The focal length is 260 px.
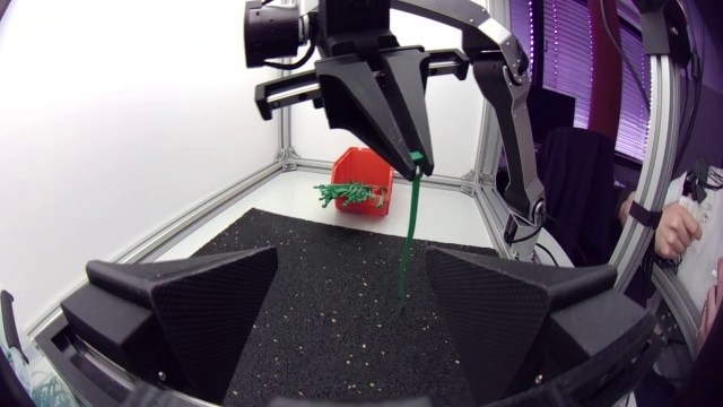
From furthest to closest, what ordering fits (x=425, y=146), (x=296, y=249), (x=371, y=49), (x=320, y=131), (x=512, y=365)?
(x=320, y=131)
(x=296, y=249)
(x=371, y=49)
(x=425, y=146)
(x=512, y=365)

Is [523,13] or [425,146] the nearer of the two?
[425,146]

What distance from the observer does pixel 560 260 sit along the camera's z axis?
43.4cm

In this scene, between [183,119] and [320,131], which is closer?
[183,119]

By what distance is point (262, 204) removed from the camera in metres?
0.678

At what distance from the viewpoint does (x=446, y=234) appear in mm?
560

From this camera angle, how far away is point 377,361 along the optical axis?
10.13 inches

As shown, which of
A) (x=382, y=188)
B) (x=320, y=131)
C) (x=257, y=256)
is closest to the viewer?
(x=257, y=256)

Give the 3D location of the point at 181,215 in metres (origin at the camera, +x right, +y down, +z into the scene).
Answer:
(-0.400, 0.073, 0.507)

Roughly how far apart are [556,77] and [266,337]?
302.1cm

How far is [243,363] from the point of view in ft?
0.770

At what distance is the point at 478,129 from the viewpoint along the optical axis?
0.770 metres

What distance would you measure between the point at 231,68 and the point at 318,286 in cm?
61.5

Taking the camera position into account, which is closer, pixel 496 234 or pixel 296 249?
pixel 296 249

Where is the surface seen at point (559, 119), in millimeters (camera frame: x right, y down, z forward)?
(1552, -484, 1394)

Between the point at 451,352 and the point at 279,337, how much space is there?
0.225 meters

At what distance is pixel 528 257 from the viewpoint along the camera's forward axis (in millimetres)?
419

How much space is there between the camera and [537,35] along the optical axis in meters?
1.703

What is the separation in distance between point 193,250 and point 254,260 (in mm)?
482

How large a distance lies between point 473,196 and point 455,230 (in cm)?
24.9

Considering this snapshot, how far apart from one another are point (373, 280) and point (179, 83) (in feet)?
1.910

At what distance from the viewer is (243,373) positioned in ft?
0.724

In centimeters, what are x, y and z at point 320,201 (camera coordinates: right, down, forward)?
(-8.5, 4.8, 70.4)
